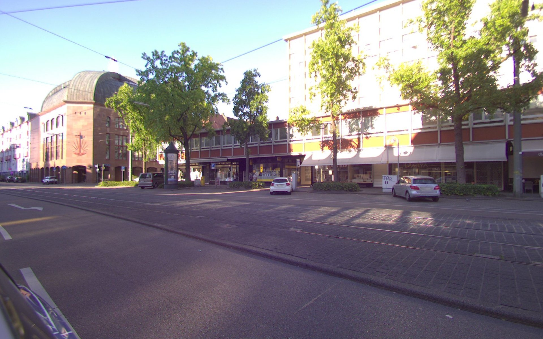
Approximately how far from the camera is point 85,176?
64.4 metres

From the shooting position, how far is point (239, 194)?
85.7 feet

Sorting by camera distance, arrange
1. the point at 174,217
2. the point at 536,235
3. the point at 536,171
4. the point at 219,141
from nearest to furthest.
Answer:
the point at 536,235
the point at 174,217
the point at 536,171
the point at 219,141

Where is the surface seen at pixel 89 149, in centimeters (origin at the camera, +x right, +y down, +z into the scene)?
(-3602, -385, 5708)

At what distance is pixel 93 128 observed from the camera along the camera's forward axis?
57648 millimetres

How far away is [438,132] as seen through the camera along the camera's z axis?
2429cm

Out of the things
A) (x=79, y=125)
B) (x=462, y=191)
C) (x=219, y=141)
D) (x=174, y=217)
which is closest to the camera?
(x=174, y=217)

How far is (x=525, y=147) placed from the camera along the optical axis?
19.7 metres

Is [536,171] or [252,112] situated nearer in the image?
[536,171]

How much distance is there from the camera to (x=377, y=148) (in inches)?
1082

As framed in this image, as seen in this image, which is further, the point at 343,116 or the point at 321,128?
the point at 343,116

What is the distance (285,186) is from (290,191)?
2.06 feet

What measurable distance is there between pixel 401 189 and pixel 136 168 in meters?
63.4

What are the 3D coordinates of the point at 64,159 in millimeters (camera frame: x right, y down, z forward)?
(-41227, -1881, 57392)

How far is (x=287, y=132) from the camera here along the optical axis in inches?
1336

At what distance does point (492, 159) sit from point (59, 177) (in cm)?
7115

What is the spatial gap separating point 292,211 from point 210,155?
32454 millimetres

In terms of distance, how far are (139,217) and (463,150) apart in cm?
2109

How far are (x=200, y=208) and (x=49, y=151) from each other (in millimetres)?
69486

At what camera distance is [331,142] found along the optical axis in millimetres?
30538

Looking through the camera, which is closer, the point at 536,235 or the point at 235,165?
the point at 536,235

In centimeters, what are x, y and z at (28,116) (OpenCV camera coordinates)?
(-6381, -1355, 7524)

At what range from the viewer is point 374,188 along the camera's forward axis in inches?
1162
